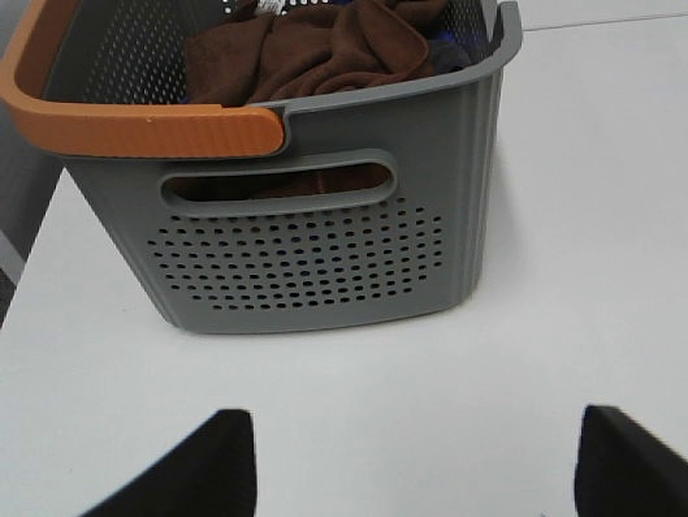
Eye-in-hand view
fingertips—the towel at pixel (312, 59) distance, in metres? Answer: roughly 0.410 m
